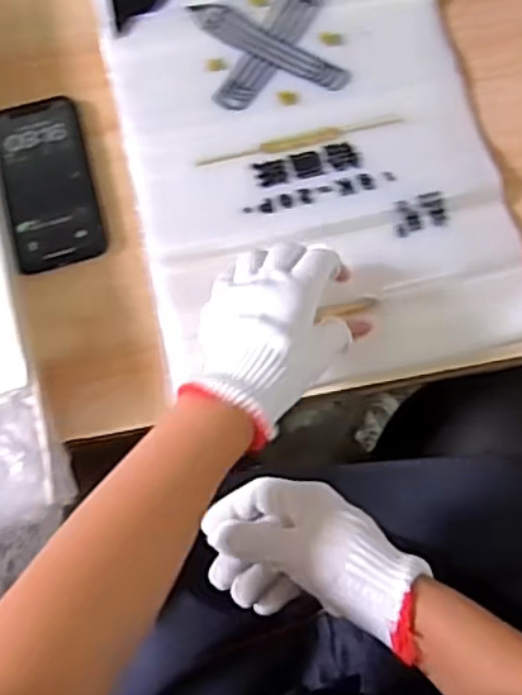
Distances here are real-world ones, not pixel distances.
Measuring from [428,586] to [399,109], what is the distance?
1.277 ft

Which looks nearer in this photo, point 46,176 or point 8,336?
point 8,336

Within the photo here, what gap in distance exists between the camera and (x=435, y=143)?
2.028 ft

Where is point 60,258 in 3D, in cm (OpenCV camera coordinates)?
(-16.0, -7.2, 60.1)

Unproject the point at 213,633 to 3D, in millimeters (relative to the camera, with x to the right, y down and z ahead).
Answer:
(-34, 208, 577)

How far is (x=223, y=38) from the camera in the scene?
0.646 metres

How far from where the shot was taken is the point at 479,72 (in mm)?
645

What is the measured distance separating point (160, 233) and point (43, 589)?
0.301 metres

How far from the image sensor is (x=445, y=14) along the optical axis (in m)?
0.659

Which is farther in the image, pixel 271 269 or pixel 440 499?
pixel 440 499

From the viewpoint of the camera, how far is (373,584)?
0.443 m

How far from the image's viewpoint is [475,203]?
0.601 meters

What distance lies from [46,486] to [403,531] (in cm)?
30.5

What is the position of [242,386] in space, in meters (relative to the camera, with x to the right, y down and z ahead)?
(-0.011, 0.023, 0.464)

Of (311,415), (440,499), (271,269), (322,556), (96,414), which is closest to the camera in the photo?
(322,556)

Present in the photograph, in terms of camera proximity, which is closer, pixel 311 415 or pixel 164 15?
pixel 164 15

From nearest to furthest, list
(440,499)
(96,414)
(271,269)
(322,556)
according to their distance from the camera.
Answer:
(322,556)
(271,269)
(96,414)
(440,499)

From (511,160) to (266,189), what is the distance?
0.701 feet

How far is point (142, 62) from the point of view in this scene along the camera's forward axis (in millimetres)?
644

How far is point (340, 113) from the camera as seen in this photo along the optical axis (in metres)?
0.631

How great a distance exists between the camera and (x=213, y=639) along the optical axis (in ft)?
1.891

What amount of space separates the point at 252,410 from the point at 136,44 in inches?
14.61

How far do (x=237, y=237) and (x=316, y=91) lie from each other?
0.508 feet
